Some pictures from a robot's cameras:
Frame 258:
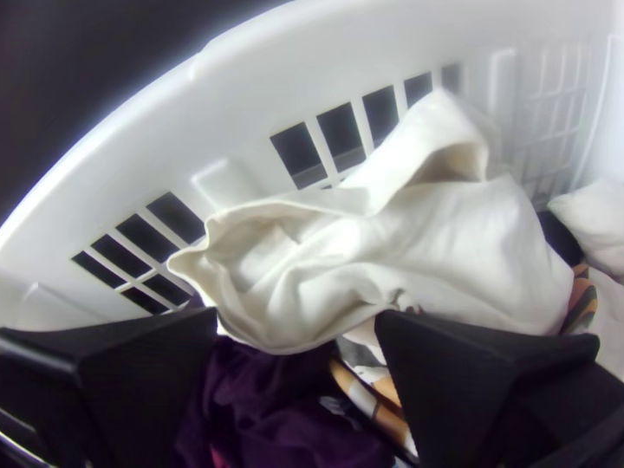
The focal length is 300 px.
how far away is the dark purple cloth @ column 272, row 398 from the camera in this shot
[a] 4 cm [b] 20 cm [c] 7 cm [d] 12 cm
d

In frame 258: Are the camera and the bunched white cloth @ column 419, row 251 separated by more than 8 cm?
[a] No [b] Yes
b

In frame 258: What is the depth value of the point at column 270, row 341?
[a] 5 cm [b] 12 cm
b

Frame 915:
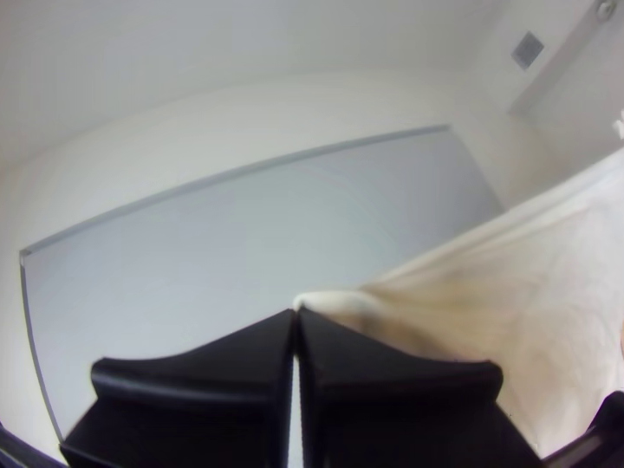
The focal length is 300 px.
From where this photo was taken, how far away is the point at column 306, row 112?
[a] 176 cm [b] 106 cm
b

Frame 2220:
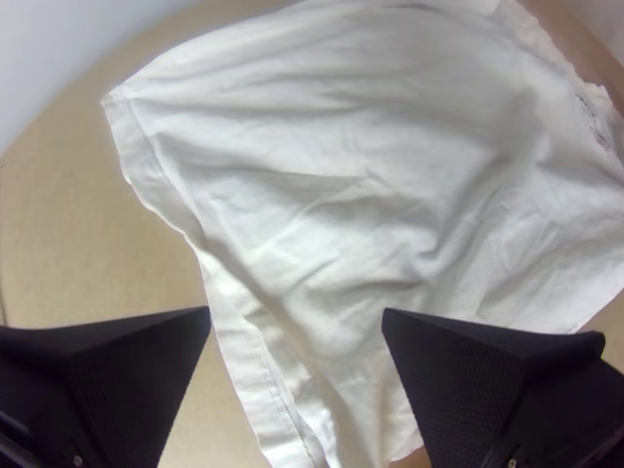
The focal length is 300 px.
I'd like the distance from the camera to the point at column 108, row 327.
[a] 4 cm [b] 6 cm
b

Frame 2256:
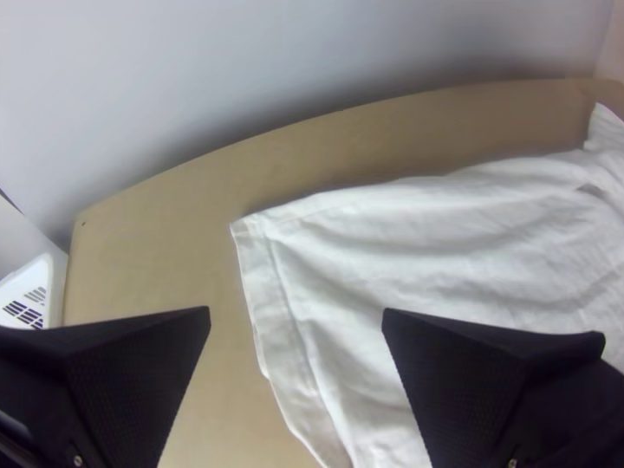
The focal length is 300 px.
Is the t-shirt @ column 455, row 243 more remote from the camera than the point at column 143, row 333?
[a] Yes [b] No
a

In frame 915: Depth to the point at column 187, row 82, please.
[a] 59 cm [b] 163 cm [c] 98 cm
c

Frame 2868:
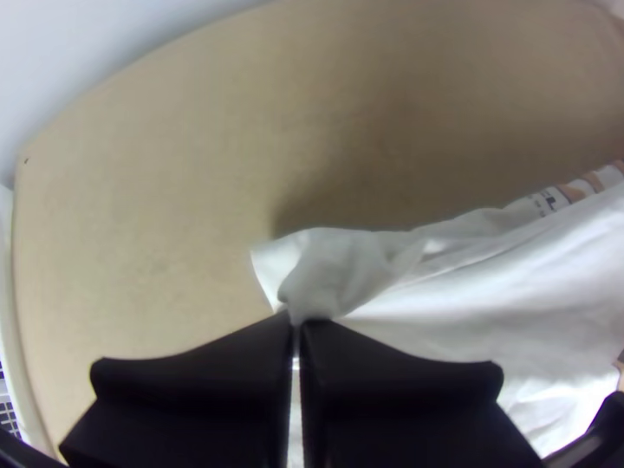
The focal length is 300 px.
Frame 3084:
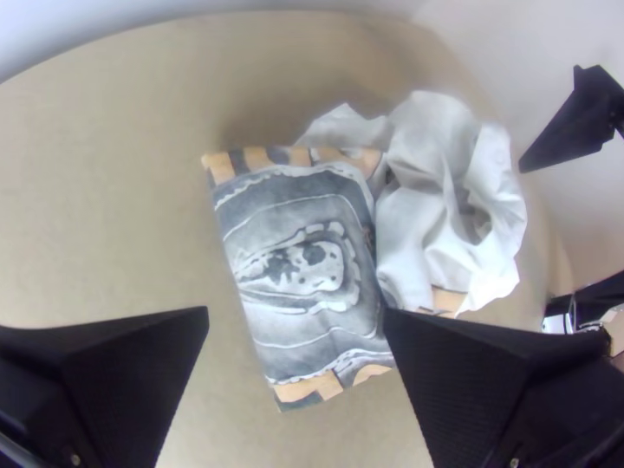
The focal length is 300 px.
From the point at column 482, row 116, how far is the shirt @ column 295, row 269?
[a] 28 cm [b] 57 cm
b

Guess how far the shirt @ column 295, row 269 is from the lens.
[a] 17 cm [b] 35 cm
a

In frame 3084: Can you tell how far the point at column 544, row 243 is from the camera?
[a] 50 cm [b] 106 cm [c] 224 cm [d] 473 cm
a

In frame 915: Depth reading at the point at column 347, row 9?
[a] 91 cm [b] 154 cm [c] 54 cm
a

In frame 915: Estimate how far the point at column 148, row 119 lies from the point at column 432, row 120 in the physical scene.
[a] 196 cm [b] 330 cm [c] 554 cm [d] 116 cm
d

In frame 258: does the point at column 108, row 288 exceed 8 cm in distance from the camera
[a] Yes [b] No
a

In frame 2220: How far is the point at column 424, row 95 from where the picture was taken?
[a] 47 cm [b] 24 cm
b

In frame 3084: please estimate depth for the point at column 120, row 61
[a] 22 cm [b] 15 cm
a

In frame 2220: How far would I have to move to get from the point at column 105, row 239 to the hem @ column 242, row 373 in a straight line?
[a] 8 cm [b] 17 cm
b

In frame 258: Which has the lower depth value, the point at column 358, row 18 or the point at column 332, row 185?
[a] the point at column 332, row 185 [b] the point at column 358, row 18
b

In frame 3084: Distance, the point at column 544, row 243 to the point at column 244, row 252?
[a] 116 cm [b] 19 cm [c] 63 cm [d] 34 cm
c

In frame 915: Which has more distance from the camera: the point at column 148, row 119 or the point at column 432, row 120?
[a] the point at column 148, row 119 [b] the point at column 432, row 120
b

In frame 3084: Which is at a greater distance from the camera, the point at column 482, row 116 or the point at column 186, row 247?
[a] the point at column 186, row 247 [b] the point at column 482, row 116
b

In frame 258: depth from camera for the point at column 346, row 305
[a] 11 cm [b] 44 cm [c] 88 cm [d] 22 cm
a

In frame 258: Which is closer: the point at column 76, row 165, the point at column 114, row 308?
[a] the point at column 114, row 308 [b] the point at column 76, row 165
b

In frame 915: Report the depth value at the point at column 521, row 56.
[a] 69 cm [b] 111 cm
b

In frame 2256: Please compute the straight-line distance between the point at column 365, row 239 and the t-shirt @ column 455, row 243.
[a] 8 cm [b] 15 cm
a

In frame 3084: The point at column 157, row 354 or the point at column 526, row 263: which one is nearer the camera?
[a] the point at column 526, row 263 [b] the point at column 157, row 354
b

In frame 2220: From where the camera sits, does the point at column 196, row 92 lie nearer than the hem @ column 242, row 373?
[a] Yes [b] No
b

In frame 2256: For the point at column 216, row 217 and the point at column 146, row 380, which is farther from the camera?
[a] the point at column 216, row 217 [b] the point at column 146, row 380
a

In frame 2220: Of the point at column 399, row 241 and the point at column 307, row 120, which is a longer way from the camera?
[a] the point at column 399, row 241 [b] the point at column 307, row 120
b

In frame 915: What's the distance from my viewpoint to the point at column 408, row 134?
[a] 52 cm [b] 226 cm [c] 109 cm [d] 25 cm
c

